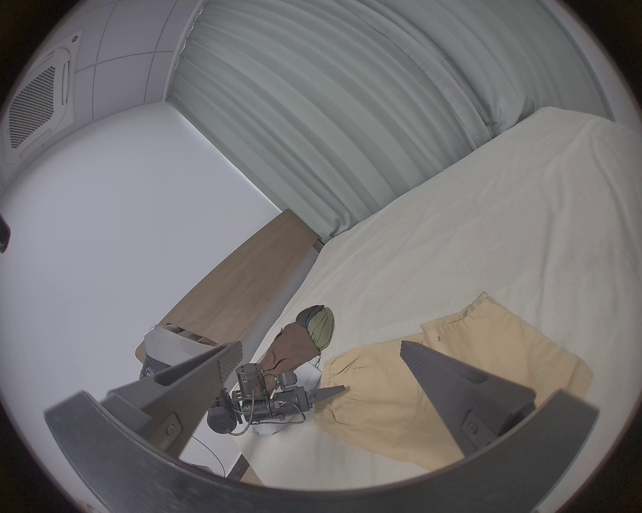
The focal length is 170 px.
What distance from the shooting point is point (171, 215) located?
0.939 metres

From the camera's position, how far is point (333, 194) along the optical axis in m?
1.319

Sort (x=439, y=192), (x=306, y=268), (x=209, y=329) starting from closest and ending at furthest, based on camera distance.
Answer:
(x=439, y=192) → (x=209, y=329) → (x=306, y=268)

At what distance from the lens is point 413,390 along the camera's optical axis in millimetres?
228

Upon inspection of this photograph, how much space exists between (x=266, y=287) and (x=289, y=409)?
0.908 meters

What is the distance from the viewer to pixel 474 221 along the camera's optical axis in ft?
1.307

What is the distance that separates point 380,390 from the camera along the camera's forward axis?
0.262 meters

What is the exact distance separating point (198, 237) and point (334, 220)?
3.404ft

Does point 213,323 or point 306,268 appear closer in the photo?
point 213,323

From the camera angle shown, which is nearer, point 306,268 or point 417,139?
point 417,139

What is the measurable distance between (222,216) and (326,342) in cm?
115.5

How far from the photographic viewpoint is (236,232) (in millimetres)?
1205

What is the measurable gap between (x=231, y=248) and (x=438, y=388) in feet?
4.176

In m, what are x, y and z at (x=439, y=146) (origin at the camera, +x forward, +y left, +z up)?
(0.813, -0.726, 0.670)

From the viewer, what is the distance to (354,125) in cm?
91.5

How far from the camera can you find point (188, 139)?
46.55 inches

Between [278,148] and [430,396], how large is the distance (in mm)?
1503

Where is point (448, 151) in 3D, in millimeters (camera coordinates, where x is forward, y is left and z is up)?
(806, -783, 647)

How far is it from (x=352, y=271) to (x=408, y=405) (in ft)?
1.945

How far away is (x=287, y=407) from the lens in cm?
25.0

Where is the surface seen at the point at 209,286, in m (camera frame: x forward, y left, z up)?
(0.894, 0.640, -0.172)

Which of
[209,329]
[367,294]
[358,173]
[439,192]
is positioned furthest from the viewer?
[358,173]

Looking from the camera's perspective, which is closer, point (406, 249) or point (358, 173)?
point (406, 249)
